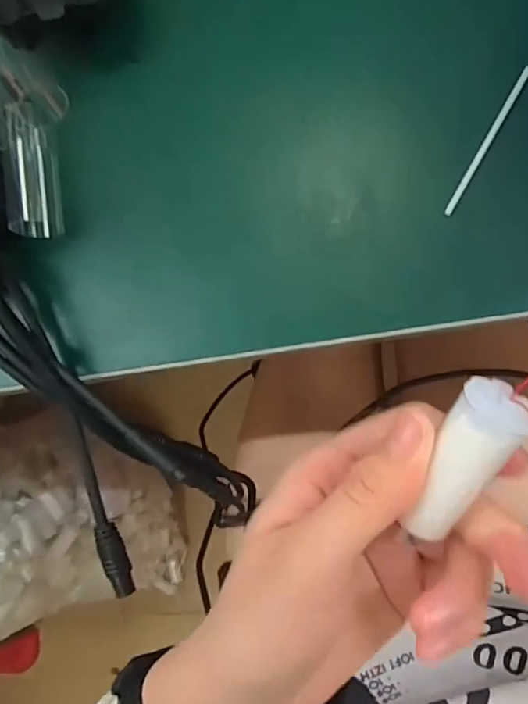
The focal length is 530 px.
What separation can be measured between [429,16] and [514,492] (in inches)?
13.37

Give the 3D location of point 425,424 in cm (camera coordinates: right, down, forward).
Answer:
(4.6, 2.1, 14.1)

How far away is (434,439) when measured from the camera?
141mm

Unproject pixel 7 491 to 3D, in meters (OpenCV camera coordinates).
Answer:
(-0.323, 0.187, 0.727)

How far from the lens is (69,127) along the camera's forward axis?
0.824ft

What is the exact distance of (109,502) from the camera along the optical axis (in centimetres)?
80.1

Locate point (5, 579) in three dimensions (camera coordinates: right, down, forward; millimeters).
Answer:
(-298, 275, 657)

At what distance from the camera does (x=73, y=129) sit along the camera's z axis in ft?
0.82

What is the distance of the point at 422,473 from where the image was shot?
141mm

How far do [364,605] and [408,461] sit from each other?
62 mm

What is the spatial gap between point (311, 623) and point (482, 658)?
22.6cm

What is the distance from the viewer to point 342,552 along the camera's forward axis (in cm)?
14.3

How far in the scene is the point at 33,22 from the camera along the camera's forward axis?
22.8cm

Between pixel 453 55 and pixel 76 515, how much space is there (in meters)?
0.70

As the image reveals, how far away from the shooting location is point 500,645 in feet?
0.98

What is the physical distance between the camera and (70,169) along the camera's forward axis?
0.25m
